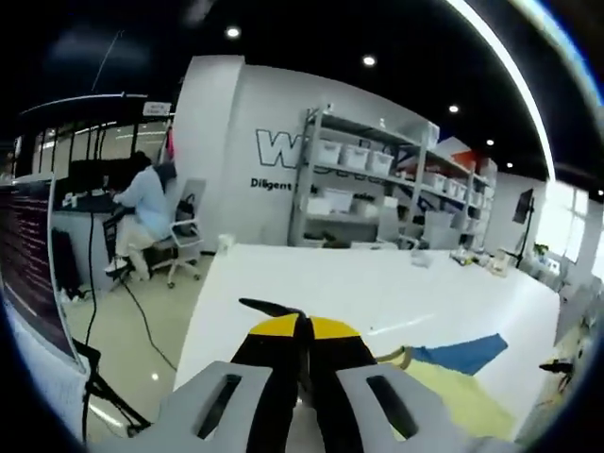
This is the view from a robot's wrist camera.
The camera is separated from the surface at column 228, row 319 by 44.9 cm.
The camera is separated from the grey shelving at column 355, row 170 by 207.1 cm.
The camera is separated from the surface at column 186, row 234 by 164.1 cm.
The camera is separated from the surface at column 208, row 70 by 166.0 cm.
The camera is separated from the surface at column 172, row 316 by 119.5 cm.
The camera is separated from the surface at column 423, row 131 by 222.0 cm.
